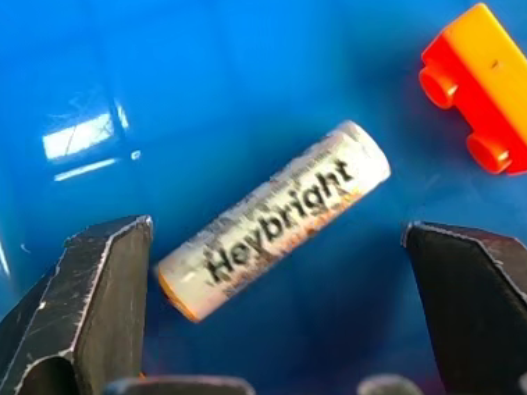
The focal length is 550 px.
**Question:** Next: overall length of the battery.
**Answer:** Roughly 4.6 cm

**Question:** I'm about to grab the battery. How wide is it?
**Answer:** Roughly 1.2 cm

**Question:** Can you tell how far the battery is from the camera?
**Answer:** Roughly 9.8 cm

